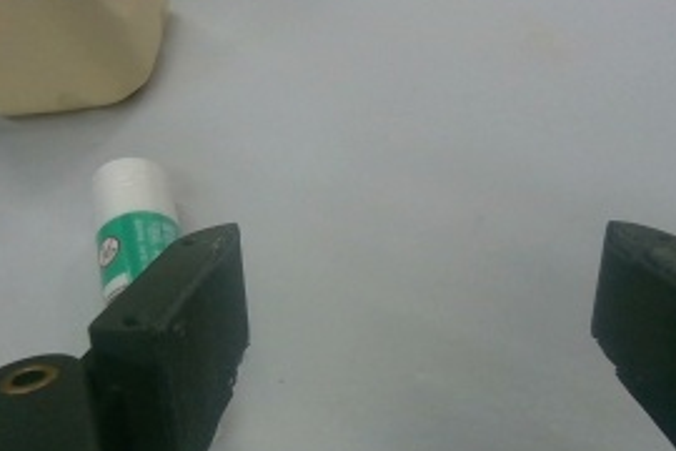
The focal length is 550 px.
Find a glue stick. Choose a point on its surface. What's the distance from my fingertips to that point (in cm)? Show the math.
Where the fingertips would meet: pixel (425, 305), depth ≈ 11.2 cm
Glue stick: pixel (138, 226), depth ≈ 16.3 cm
Forward = object depth − fingertip depth = 16.3 − 11.2 = 5.1 cm
Right of the fingertips ≈ -8.2 cm
Down from the fingertips ≈ -2.0 cm
Straight-line distance = √(forward² + right² + down²) = √(5.1² + (-8.2)² + (-2.0)²) = 9.9 cm
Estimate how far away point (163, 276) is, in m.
0.082
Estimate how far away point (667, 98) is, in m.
0.204
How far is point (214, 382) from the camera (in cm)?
8.4
